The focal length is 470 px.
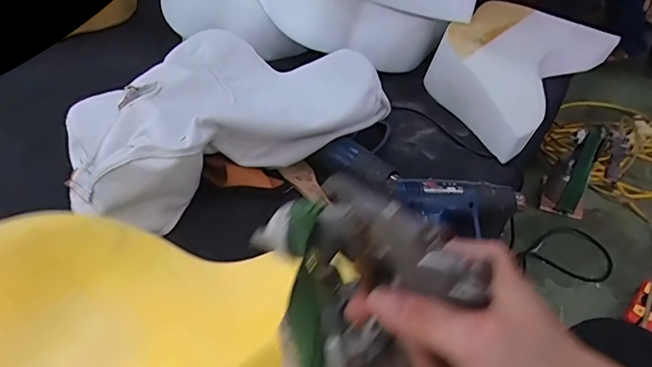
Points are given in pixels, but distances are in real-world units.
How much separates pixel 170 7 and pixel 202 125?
79.6cm

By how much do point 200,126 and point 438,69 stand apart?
27.60 inches

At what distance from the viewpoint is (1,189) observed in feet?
3.748

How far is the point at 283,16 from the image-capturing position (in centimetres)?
133.6

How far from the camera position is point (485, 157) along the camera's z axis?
935 millimetres

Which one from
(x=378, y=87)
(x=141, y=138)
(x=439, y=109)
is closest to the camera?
(x=141, y=138)

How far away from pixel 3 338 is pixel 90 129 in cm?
50.6

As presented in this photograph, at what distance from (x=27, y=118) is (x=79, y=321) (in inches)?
36.59

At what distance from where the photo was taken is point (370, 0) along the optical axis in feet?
3.919

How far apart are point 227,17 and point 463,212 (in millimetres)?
913

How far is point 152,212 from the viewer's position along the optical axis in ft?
2.555

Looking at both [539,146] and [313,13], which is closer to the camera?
[313,13]

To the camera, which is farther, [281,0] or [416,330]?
[281,0]

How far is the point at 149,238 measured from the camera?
587 millimetres

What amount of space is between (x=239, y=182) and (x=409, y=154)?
0.359 meters

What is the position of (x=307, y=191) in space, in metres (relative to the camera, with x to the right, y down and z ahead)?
(-0.034, 0.015, 0.864)

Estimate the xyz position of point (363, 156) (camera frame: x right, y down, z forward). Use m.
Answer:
(0.070, -0.050, 0.875)

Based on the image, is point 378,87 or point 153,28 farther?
point 153,28

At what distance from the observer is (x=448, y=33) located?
1164mm

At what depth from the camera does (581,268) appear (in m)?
1.175

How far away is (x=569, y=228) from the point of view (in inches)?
49.30

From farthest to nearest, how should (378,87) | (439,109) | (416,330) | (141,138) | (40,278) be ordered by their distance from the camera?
(439,109)
(378,87)
(141,138)
(40,278)
(416,330)

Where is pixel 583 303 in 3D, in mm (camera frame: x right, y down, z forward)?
(587, 273, 1074)
